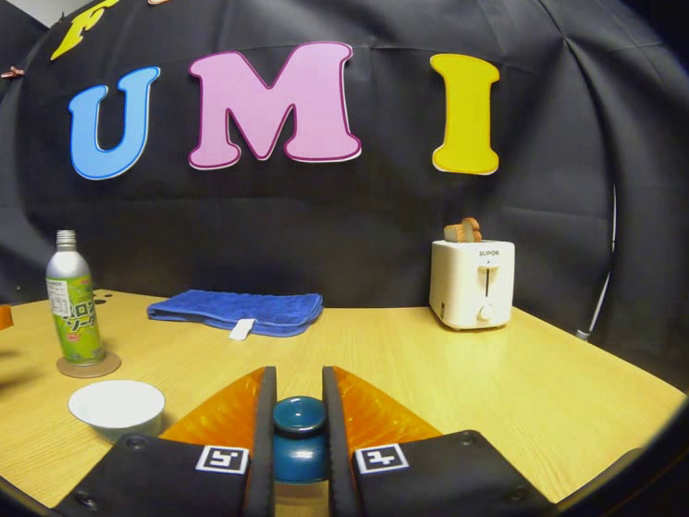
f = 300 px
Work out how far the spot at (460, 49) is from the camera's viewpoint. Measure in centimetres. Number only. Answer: 47.5
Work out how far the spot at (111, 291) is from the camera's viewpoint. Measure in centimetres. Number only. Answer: 66.4
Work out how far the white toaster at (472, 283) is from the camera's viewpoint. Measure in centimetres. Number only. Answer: 44.8
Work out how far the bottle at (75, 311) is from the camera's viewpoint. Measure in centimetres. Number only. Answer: 24.0
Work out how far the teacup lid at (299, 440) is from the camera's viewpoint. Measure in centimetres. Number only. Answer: 9.0
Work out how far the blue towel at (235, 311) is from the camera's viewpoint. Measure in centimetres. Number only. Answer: 55.5
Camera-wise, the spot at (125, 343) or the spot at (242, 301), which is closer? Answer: spot at (125, 343)
